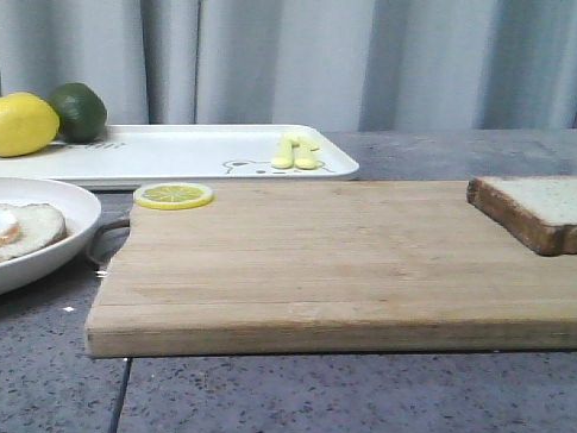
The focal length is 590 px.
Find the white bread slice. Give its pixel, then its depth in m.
(550, 226), 0.321 m
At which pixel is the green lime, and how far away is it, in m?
(83, 113), 0.657 m
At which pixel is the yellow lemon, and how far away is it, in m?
(10, 124), 0.589 m
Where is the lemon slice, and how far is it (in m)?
(196, 196), 0.412 m
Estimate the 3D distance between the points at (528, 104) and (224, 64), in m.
0.444
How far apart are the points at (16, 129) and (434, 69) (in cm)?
57.6
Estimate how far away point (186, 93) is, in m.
0.769
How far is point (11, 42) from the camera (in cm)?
73.8
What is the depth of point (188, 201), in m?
0.408
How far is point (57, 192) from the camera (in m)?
0.417
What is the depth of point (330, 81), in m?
0.801
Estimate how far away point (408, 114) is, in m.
0.872
